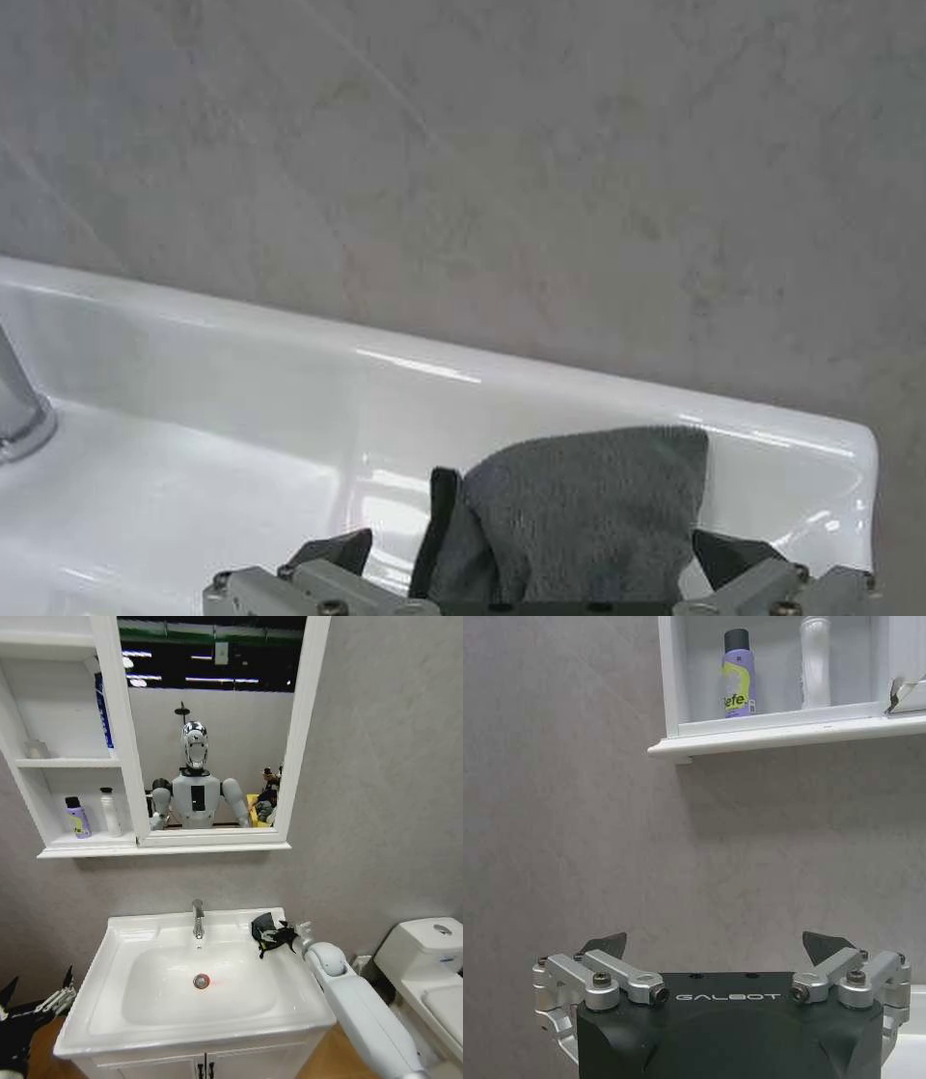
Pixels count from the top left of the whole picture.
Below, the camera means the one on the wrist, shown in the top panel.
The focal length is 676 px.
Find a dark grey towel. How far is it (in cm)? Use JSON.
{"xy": [582, 509], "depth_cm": 23.1}
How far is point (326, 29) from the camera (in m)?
0.252
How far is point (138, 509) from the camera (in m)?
0.303
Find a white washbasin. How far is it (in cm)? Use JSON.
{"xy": [217, 373], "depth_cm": 32.2}
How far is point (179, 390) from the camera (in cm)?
33.2
